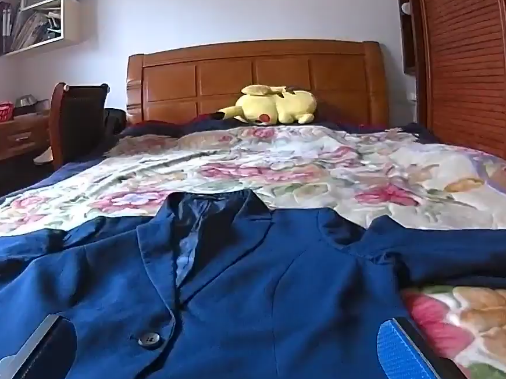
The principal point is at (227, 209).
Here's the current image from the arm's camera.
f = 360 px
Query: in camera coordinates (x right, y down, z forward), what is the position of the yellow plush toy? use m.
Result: [0.165, -0.521, 1.607]
